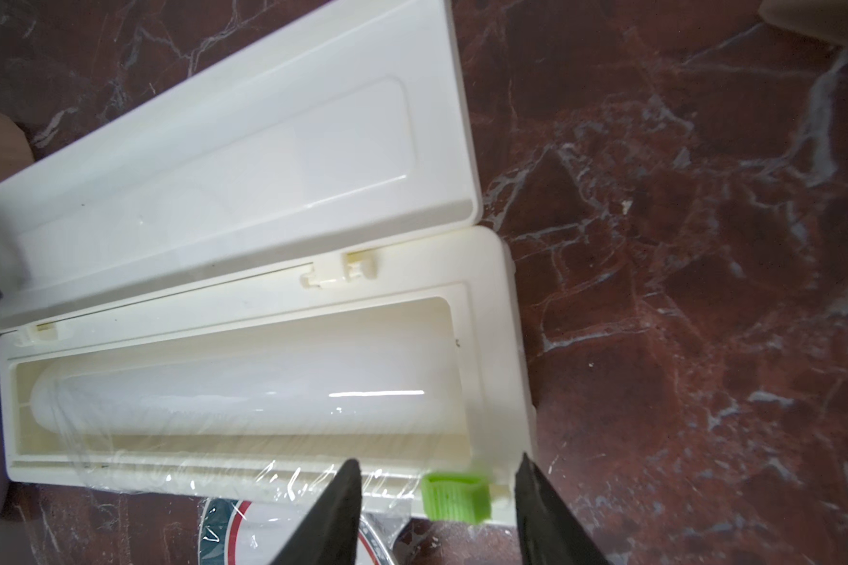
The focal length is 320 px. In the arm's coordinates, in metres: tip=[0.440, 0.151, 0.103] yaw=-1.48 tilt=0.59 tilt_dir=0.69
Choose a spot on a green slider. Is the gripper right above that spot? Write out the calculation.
Green slider: at (454, 497)
Spot straight below the gripper: (496, 388)
Gap right in the picture ≈ 0.003 m
Gap up in the picture ≈ -0.009 m
Picture right, in the arm's axes = (cos(yaw), sin(yaw)) = (cos(-1.48), sin(-1.48)) = (0.091, -0.996)
Picture up, in the arm's axes = (-sin(yaw), cos(yaw)) = (0.996, 0.091)
Move = gap right * picture right + gap up * picture up = 0.003 * (0.091, -0.996) + (-0.009) * (0.996, 0.091) = (-0.009, -0.004) m
Goal = tip + move = (0.440, 0.151) + (-0.009, -0.004) = (0.431, 0.147) m
Length of the move = sqrt((-0.009)^2 + (-0.004)^2) = 0.010 m
Lined up (within 0.02 m)? 0.010 < 0.02, so yes
